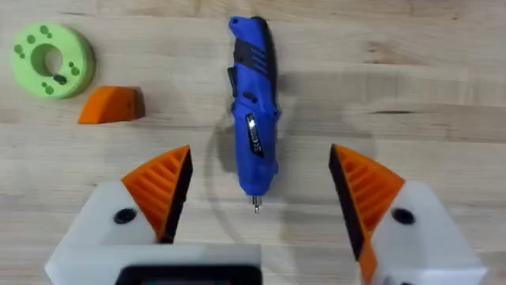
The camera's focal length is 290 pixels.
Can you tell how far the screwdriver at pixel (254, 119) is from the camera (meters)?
Close to 0.318 meters.
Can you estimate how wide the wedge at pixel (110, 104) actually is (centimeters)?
It measures about 4.0 centimeters.
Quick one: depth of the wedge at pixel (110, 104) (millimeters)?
Maybe 295 millimeters.
